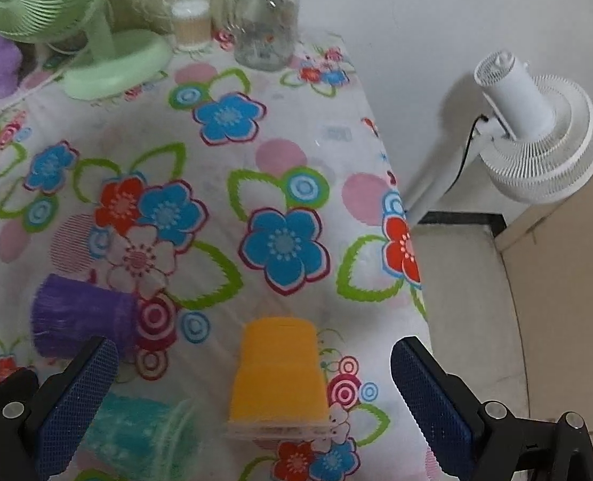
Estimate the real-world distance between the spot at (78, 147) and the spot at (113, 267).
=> Roughly 17.6 cm.
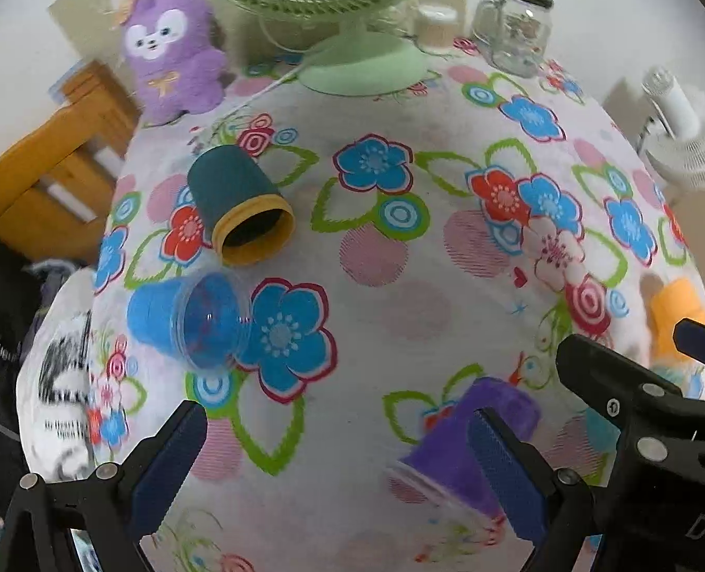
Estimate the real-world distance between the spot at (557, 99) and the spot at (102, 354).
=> Roughly 64.0 cm.
